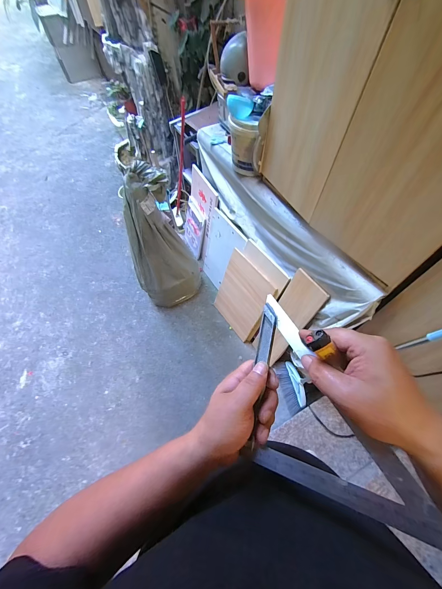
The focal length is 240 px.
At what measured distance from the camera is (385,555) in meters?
0.227

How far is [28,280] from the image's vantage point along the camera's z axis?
7.303ft

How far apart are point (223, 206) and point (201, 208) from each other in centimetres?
33.6

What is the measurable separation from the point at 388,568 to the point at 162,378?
1595 mm

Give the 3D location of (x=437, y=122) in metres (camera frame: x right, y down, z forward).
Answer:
(0.487, -0.388, 0.545)

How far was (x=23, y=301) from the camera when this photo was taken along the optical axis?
7.033ft

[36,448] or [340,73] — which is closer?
[340,73]

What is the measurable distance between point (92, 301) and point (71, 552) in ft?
6.704

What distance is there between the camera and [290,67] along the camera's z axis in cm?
79.6

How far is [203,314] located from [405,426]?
1.715 m

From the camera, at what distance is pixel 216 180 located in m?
1.589

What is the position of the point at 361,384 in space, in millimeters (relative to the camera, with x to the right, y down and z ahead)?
(131, 84, 225)

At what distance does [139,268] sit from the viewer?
1626 millimetres

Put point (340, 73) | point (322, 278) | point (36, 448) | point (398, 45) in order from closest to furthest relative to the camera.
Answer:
point (398, 45) < point (340, 73) < point (322, 278) < point (36, 448)

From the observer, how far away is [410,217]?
0.691 meters

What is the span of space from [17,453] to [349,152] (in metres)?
2.448

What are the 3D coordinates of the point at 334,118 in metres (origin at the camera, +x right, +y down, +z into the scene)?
(0.338, -0.524, 0.721)

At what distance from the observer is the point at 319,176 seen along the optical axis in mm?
868

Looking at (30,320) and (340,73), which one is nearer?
(340,73)

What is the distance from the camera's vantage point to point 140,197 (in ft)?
4.161

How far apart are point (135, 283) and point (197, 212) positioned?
80.2cm

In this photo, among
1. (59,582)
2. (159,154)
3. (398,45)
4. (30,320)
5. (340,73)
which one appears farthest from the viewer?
(159,154)
